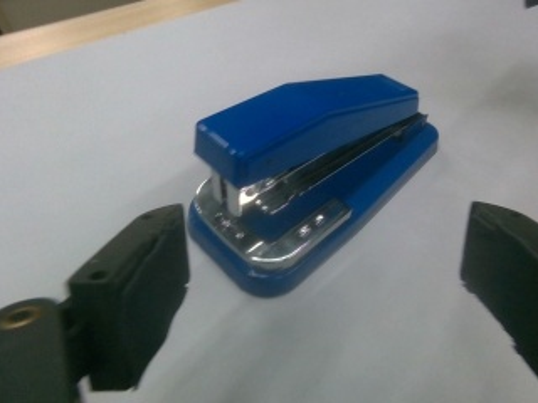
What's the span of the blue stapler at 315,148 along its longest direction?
4.5 in
